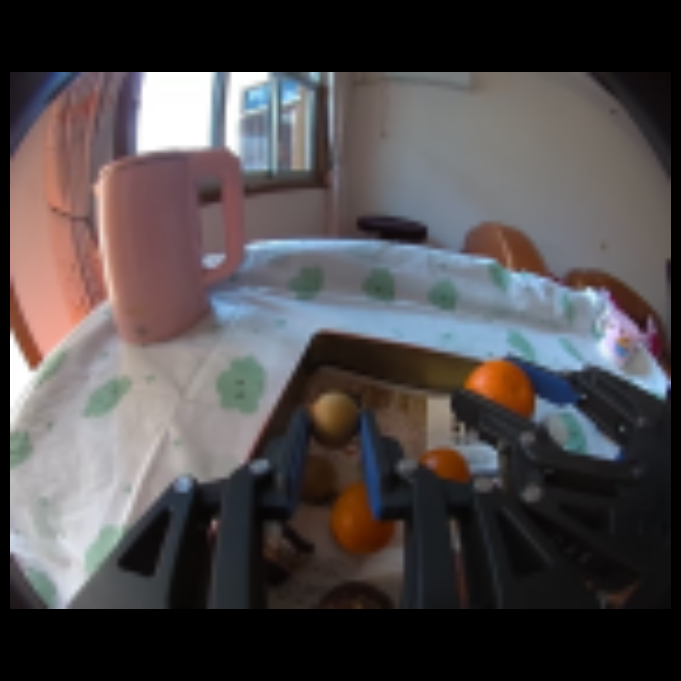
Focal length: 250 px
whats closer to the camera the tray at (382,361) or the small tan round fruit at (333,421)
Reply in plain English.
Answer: Between the tray at (382,361) and the small tan round fruit at (333,421), the one more in the foreground is the small tan round fruit.
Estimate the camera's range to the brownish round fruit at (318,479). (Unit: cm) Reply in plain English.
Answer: The brownish round fruit at (318,479) appears at a camera distance of 12.6 cm.
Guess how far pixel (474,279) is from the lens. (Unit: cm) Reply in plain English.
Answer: Measured from the camera, pixel (474,279) is 33.0 cm away.
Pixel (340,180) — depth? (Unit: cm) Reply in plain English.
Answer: Pixel (340,180) lies at roughly 184.4 cm from the camera.
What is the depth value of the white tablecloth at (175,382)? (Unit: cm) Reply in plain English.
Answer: Relative to the camera, the white tablecloth at (175,382) sits at a depth of 19.9 cm.
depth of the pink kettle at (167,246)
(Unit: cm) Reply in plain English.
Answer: The pink kettle at (167,246) sits 20.7 cm from the camera.
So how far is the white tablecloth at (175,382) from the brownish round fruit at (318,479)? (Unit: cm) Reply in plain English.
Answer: The direct distance between the white tablecloth at (175,382) and the brownish round fruit at (318,479) works out to 16.0 cm.
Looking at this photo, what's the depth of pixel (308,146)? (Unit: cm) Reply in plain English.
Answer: From where the picture was taken, pixel (308,146) is about 159.9 cm away.
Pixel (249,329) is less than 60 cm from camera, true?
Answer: yep
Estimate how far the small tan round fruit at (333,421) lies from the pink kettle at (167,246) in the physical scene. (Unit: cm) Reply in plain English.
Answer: The pink kettle at (167,246) and the small tan round fruit at (333,421) are 24.7 cm apart.
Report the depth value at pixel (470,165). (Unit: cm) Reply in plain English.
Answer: The depth at pixel (470,165) is 155.3 cm.
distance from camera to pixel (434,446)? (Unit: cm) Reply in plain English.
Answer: The distance from the camera to pixel (434,446) is 16.5 cm.
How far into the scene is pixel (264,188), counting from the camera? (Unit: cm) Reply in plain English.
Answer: The z-distance from the camera to pixel (264,188) is 127.1 cm.
